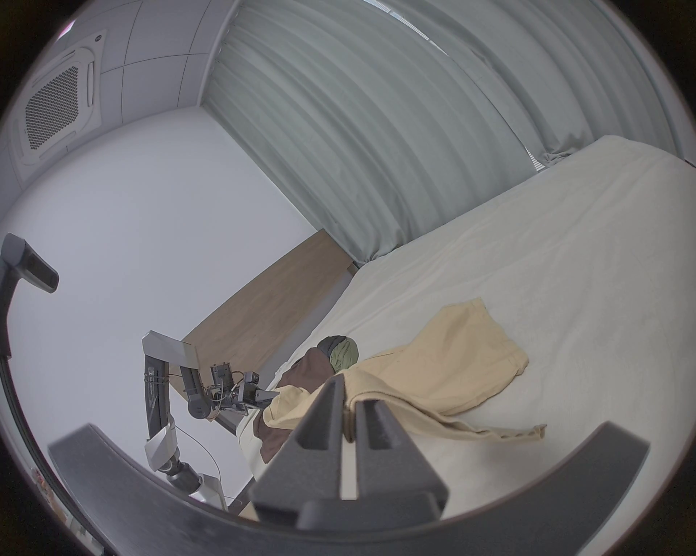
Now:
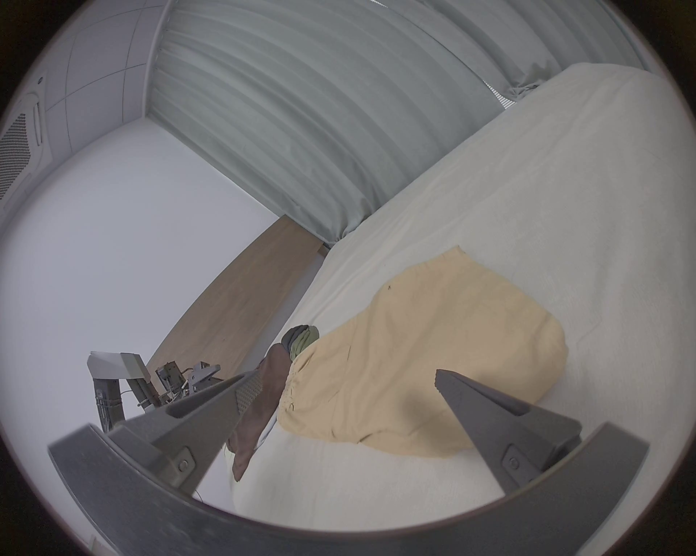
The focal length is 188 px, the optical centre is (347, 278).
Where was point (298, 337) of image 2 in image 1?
[338, 345]
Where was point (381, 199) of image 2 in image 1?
[414, 233]
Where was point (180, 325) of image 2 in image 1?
[216, 315]
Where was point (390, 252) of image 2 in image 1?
[426, 289]
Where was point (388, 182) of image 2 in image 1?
[424, 220]
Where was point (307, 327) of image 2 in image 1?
[345, 338]
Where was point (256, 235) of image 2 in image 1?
[295, 244]
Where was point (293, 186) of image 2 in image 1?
[336, 206]
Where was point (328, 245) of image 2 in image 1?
[358, 265]
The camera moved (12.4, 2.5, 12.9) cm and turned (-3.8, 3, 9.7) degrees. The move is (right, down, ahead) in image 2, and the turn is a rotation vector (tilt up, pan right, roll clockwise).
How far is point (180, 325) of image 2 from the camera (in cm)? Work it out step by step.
In image 1: (216, 315)
Lens distortion: too large to triangulate
Estimated depth ≈ 74.7 cm
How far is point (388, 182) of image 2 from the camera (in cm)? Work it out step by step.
In image 1: (424, 220)
Lens distortion: too large to triangulate
Estimated depth ≈ 102.4 cm
